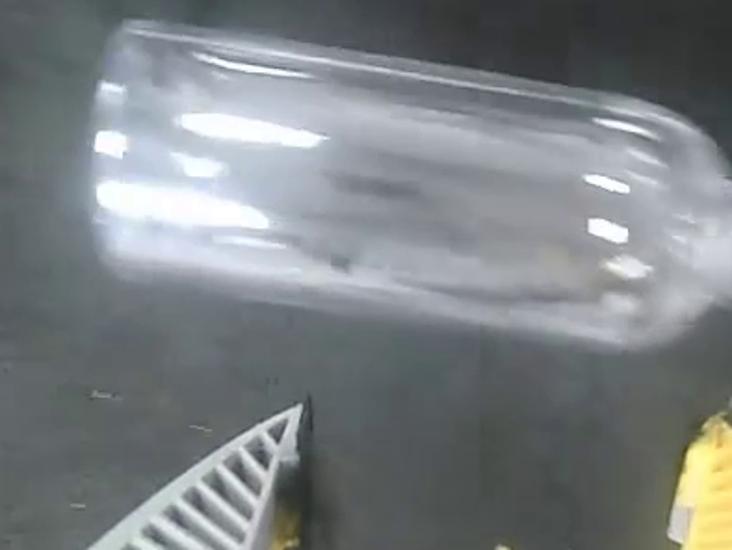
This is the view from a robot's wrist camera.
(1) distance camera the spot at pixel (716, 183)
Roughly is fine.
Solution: Approximately 0.16 m.
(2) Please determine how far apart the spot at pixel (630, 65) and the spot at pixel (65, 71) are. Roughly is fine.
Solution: About 0.12 m apart.
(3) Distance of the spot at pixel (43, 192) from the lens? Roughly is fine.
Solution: Looks like 0.20 m.
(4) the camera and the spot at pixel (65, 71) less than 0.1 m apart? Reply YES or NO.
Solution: NO.
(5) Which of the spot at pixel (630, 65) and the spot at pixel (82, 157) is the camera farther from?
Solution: The spot at pixel (82, 157), it's more distant.
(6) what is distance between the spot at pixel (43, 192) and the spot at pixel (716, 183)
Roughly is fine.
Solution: Looks like 0.15 m.
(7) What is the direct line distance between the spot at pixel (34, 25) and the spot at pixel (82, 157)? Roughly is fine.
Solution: Around 0.03 m.
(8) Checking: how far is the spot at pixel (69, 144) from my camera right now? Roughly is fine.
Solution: Close to 0.20 m.
